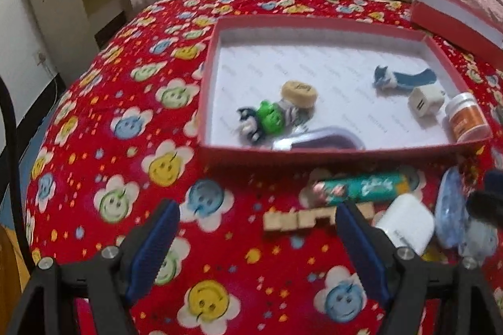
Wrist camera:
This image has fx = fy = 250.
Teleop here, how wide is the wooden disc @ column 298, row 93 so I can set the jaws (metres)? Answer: I'd say 0.031 metres.
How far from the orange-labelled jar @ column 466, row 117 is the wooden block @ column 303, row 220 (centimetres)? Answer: It's about 18.8 centimetres.
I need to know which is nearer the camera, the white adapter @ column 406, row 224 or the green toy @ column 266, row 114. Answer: The white adapter is closer.
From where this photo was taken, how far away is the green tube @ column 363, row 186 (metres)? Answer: Roughly 0.162 metres from the viewpoint.
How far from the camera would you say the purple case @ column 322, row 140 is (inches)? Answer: I'd estimate 7.0 inches.
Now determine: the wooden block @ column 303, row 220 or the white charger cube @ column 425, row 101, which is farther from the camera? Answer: The white charger cube is further.
